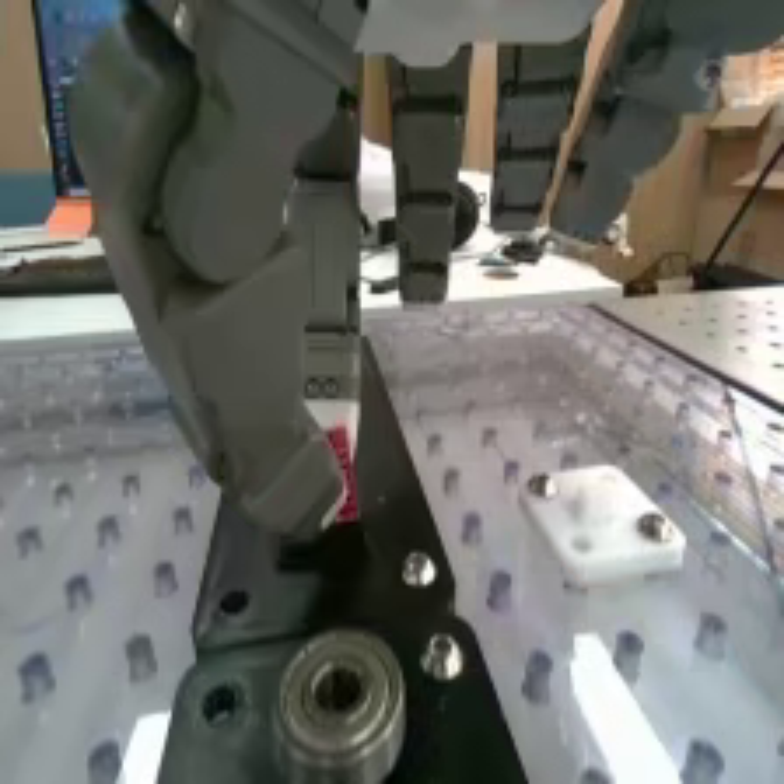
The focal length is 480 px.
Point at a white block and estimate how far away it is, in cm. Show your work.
Position in the image: (603, 526)
Edge pixels: (542, 533), (663, 513)
Size in pixels = sqrt((663 - 542)^2 + (533 - 513)^2) = 123 px
Physical size: about 3.7 cm
Depth = focal length * physical size / size in pixels = 480 * 3.7 / 123 = 14.4 cm
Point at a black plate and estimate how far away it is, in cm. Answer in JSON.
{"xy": [411, 509], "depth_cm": 15.6}
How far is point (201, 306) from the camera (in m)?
0.07
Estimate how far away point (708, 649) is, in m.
0.12
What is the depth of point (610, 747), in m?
0.10
